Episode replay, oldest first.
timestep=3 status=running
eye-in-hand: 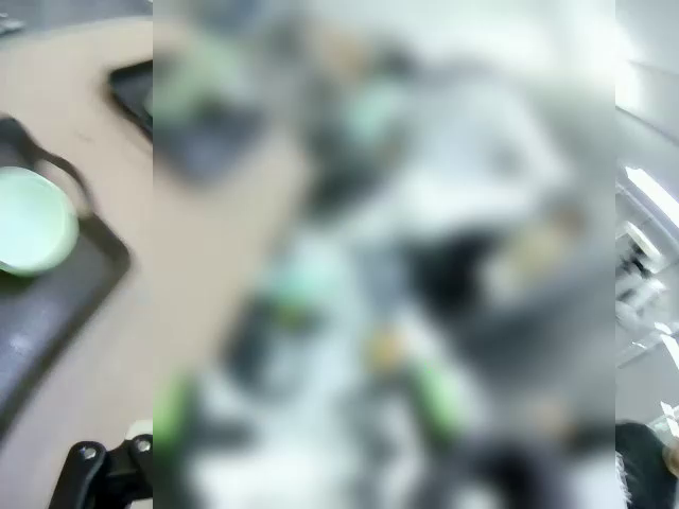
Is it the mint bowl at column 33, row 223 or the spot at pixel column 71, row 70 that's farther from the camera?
The spot at pixel column 71, row 70.

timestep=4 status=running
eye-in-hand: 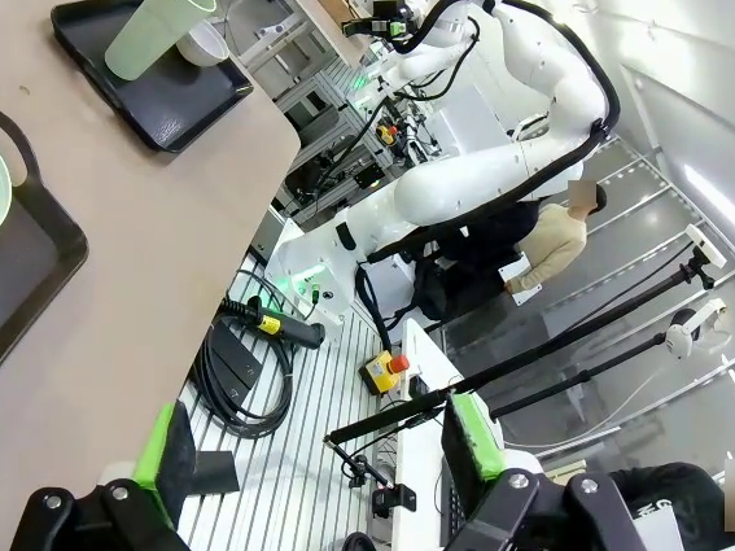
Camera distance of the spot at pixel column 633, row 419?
Roughly 106.2 in.

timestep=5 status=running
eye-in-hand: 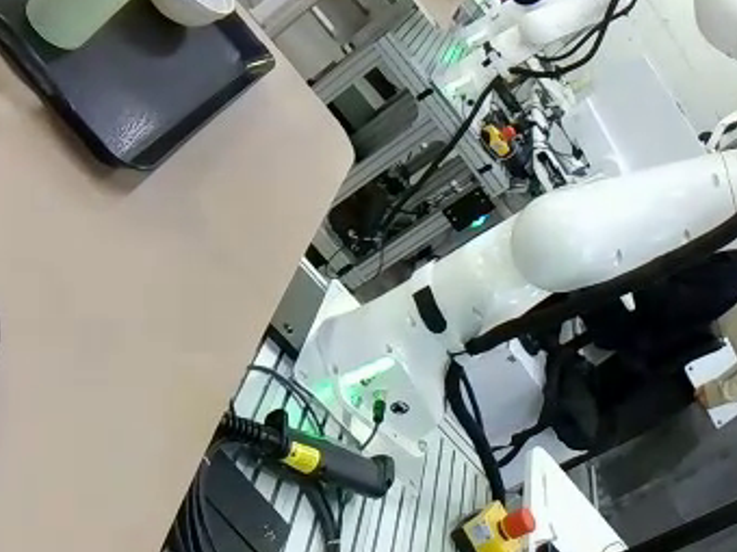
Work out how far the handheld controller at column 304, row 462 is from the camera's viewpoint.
Roughly 31.5 in.

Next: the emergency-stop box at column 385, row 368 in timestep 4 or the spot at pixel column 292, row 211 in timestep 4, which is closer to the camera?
The emergency-stop box at column 385, row 368 in timestep 4.

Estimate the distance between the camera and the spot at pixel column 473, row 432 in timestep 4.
Roughly 4.6 in.

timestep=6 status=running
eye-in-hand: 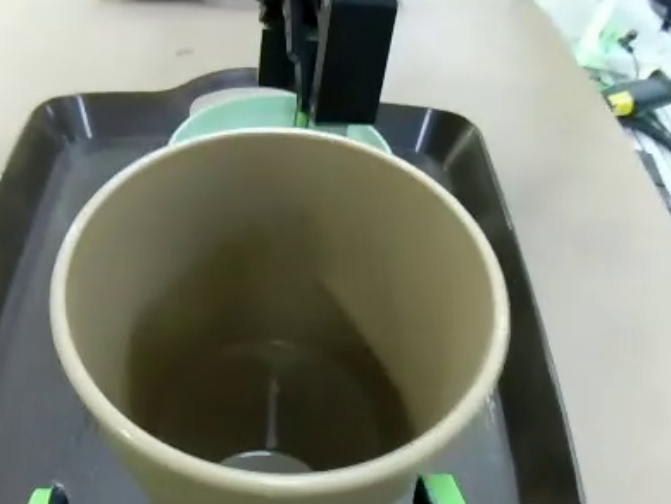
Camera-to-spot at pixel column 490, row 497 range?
Roughly 10.2 in.

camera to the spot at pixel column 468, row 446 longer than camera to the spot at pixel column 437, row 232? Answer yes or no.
Yes.

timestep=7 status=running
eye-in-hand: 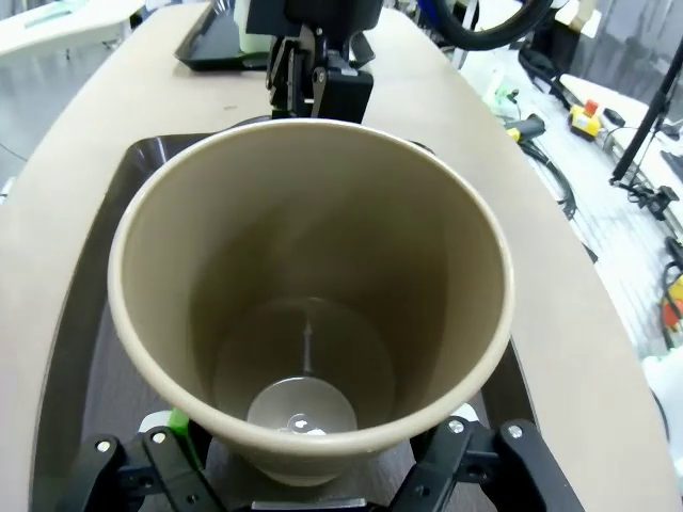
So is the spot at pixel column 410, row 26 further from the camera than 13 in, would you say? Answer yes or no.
Yes.

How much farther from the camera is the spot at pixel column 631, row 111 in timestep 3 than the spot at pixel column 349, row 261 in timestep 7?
79.6 in.

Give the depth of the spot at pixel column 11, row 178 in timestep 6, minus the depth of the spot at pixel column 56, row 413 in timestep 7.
6.0 in.

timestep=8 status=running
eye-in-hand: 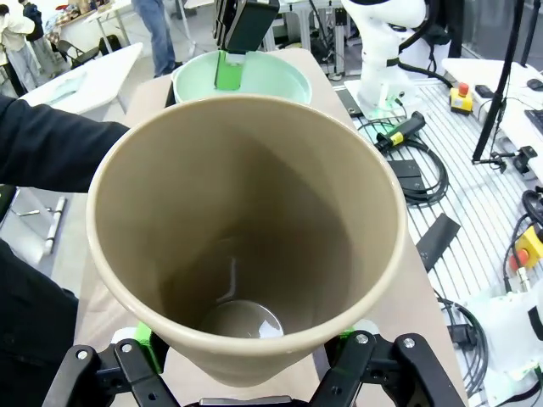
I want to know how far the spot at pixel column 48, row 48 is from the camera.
Roughly 129.1 in.

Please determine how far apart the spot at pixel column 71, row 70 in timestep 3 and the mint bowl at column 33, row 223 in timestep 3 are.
Roughly 13.6 in.

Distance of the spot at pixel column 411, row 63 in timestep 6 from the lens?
Roughly 19.7 in.

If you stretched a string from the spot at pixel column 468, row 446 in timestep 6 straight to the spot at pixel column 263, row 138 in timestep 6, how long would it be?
Roughly 7.5 in.

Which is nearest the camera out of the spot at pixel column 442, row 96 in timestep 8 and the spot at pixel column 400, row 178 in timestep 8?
The spot at pixel column 400, row 178 in timestep 8.

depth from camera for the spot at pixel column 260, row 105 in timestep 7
Roughly 16.7 in.

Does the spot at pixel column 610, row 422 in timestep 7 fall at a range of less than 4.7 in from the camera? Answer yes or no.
No.

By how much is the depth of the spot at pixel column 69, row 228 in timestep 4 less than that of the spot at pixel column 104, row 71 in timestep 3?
5.5 in.

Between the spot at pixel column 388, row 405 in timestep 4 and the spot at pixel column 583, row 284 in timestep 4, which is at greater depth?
The spot at pixel column 583, row 284 in timestep 4.

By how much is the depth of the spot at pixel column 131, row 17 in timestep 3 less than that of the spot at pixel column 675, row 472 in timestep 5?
119.2 in.

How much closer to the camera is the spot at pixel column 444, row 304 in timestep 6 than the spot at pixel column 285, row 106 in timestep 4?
83.3 in.

